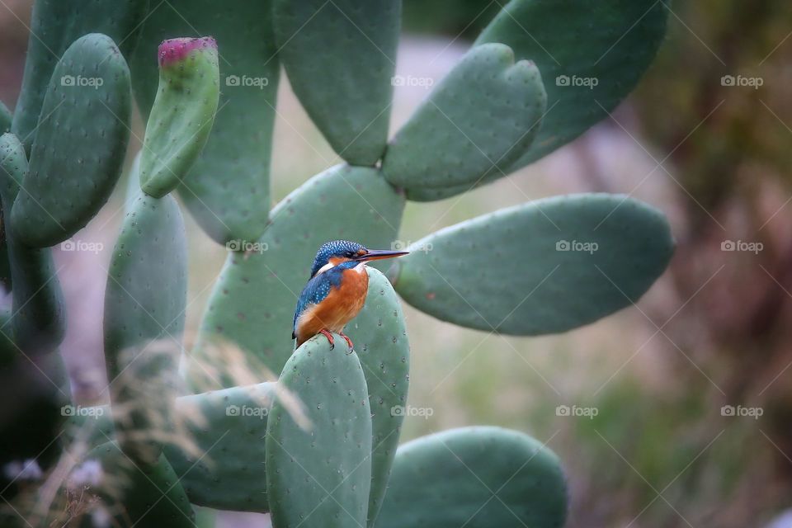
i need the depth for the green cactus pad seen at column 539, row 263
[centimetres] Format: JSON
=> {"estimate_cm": 95.0}
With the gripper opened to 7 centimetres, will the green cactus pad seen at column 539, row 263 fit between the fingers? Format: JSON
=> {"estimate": false}
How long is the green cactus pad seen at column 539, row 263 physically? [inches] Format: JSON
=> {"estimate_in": 8.5}
